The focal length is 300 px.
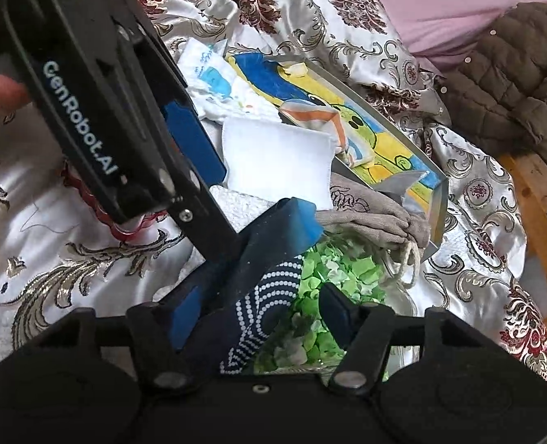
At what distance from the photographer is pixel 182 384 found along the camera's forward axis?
0.05 metres

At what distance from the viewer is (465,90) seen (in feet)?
2.14

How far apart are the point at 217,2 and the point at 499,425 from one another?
28.34 inches

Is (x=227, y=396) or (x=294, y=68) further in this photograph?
(x=294, y=68)

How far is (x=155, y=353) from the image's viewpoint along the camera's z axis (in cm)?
6.6

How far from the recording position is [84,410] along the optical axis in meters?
0.04

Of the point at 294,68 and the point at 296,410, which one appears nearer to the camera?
the point at 296,410

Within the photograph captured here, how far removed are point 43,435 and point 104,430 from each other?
0.01m

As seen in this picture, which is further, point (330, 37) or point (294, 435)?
point (330, 37)

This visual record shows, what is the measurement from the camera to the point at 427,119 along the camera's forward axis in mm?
729

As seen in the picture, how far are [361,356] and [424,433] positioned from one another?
1.18 inches

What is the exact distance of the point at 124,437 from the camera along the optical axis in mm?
37

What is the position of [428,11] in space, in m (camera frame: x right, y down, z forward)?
(0.519, -0.718, 0.747)

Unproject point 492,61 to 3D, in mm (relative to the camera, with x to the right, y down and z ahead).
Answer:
(588, -444, 579)

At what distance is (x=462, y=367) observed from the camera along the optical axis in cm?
5.4

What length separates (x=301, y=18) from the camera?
0.59 meters

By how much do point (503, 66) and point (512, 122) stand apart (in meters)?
0.16

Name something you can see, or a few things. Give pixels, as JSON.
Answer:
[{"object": "sock", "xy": [252, 294]}, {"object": "brown quilted jacket", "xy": [517, 79]}]
